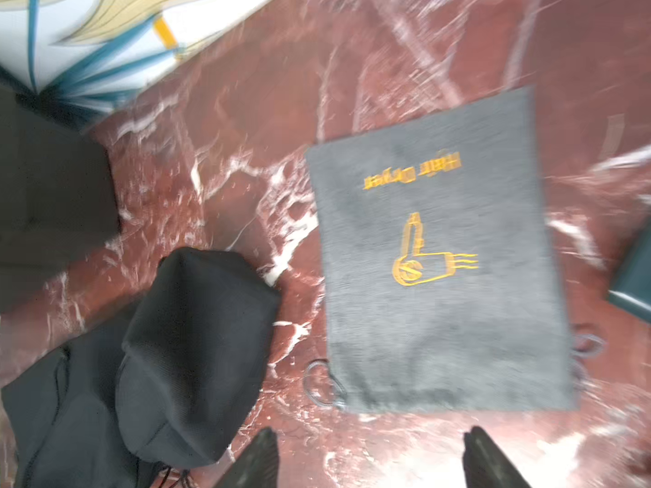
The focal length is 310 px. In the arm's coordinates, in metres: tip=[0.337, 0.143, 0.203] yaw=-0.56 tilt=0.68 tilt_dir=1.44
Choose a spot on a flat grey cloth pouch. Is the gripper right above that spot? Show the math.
Flat grey cloth pouch: at (441, 253)
Spot straight below the gripper: (438, 361)
Gap right in the picture: about 0.004 m
Gap up in the picture: about 0.090 m
Picture right, in the arm's axes = (cos(yaw), sin(yaw)) = (cos(-0.56), sin(-0.56)) = (0.847, -0.531)
Picture up, in the arm's axes = (-sin(yaw), cos(yaw)) = (0.531, 0.847)
Move = gap right * picture right + gap up * picture up = 0.004 * (0.847, -0.531) + 0.090 * (0.531, 0.847) = (0.051, 0.074) m
Goal = tip + move = (0.337, 0.143) + (0.051, 0.074) = (0.388, 0.217) m
Distance to move = sqrt(0.051^2 + 0.074^2) = 0.090 m
Lined up (within 0.02 m)? 0.090 >= 0.02, so no
